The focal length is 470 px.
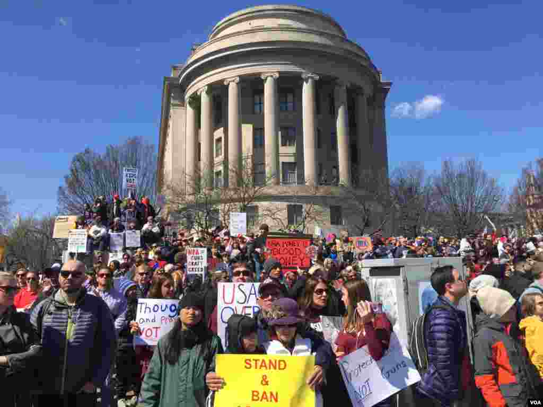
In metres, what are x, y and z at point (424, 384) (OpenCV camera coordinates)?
(1.52, 1.80, 4.66)

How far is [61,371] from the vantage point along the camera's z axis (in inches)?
201

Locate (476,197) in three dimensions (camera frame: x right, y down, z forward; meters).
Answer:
(23.15, -0.69, 52.81)

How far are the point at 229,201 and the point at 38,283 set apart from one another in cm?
3271

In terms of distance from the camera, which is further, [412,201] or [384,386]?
[412,201]

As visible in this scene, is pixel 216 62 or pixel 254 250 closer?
pixel 254 250

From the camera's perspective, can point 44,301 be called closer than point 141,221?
Yes

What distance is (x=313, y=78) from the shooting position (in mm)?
50500

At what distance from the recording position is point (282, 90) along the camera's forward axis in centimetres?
5434

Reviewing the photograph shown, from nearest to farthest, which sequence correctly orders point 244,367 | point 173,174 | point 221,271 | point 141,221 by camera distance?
1. point 244,367
2. point 221,271
3. point 141,221
4. point 173,174

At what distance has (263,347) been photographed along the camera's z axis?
4293 mm

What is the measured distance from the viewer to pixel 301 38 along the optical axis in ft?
165

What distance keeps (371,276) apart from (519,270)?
3424 millimetres

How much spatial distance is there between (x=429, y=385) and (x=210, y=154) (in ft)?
161

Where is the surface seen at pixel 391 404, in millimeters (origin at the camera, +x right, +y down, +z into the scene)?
(1243, 2083, 4840)

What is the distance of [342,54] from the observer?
51656mm

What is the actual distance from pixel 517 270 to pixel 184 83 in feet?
173

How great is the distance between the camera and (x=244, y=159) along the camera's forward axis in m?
46.5

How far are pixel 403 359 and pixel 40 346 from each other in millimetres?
3746

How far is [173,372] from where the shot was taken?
4457 mm

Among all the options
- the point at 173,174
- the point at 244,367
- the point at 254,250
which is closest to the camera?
the point at 244,367

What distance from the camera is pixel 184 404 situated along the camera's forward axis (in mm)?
4359

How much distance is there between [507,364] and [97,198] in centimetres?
2211
